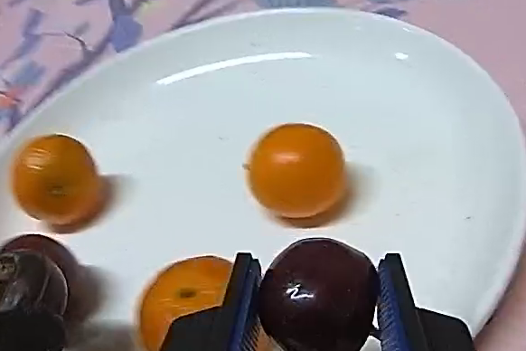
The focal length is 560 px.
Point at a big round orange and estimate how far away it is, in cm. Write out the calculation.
Position in the image: (298, 165)
Edges: (248, 176), (344, 166)
Size in the image = √((344 - 248)² + (176 - 166)²) = 97 px
Physical size ≈ 3.8 cm
Depth = focal length · physical size / size in the image = 560 · 3.8 / 97 = 21.9 cm
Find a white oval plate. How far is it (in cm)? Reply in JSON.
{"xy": [173, 116], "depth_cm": 30.1}
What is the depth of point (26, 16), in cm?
48.4
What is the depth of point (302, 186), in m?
0.212
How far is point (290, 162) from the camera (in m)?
0.212
